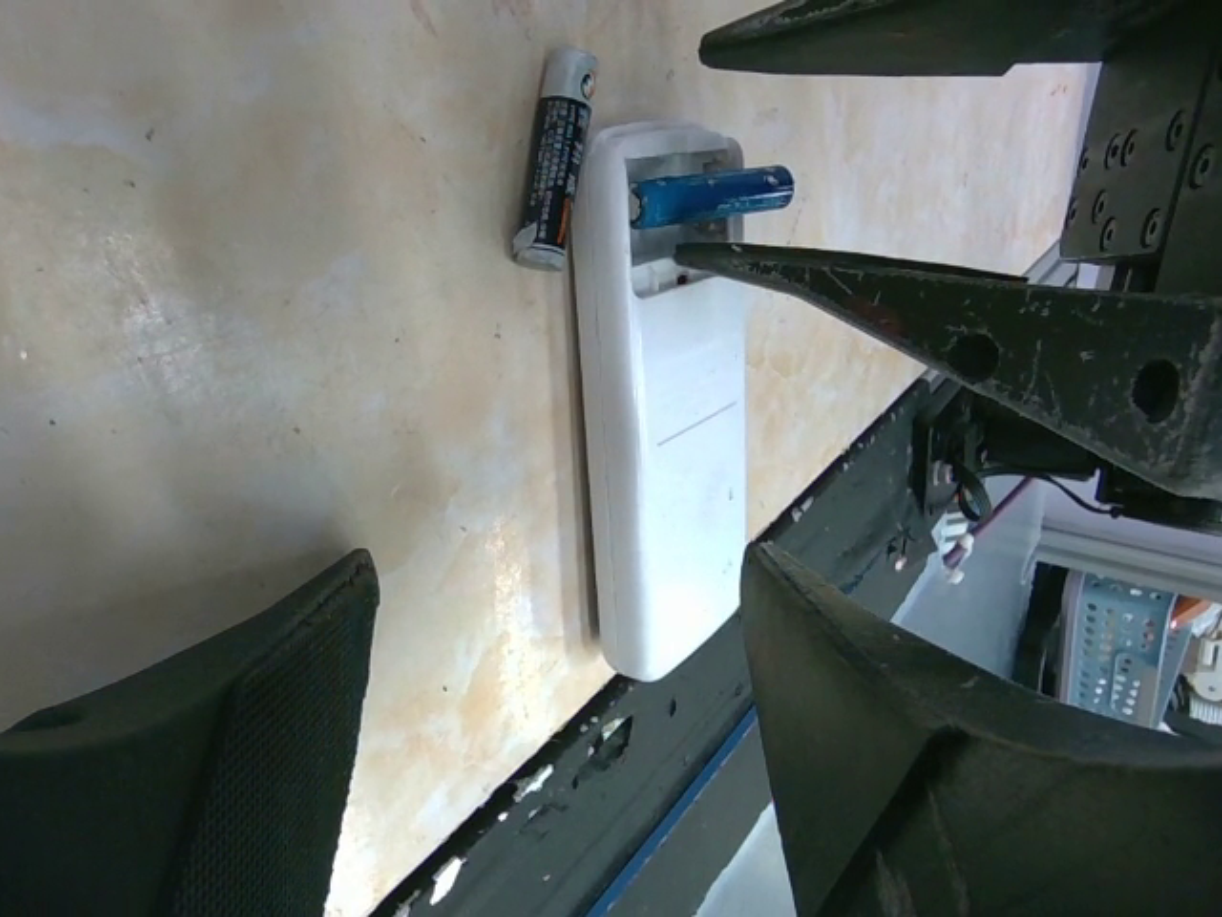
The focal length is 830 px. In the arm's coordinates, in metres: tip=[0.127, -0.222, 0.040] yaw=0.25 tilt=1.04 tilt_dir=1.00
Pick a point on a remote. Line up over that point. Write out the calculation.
Remote: pixel (676, 440)
Going straight down, the gripper lands at: (446, 531)
Offset right in the image ≈ 0.058 m
Offset up in the image ≈ 0.012 m
Image right, in the arm's axes = (cos(yaw), sin(yaw)) = (cos(0.25), sin(0.25)) = (0.969, 0.247)
Image up, in the arm's axes = (-sin(yaw), cos(yaw)) = (-0.247, 0.969)
Move = offset right × image right + offset up × image up = 0.058 × (0.969, 0.247) + 0.012 × (-0.247, 0.969) = (0.053, 0.026) m
Goal = tip + move = (0.127, -0.222) + (0.053, 0.026) = (0.180, -0.196) m
Distance to move = √(0.053² + 0.026²) = 0.059 m
Lined up before the move (within 0.02 m)? 0.059 ≥ 0.02, so no
